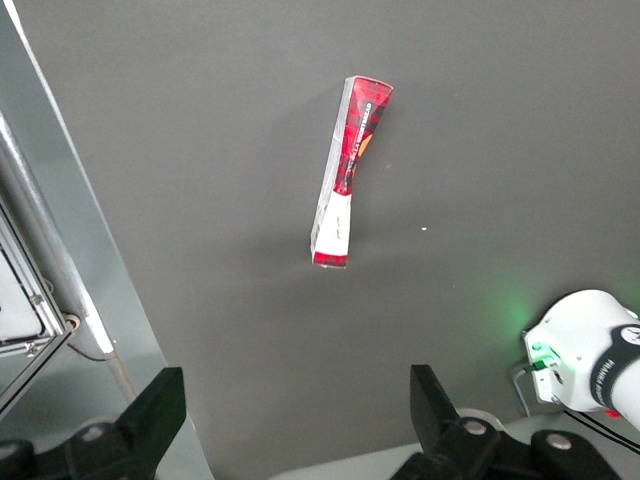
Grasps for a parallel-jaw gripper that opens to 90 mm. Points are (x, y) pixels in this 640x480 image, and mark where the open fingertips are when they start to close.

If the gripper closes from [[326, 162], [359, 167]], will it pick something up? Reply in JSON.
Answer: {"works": true}

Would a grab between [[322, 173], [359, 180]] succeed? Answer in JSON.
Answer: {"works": true}

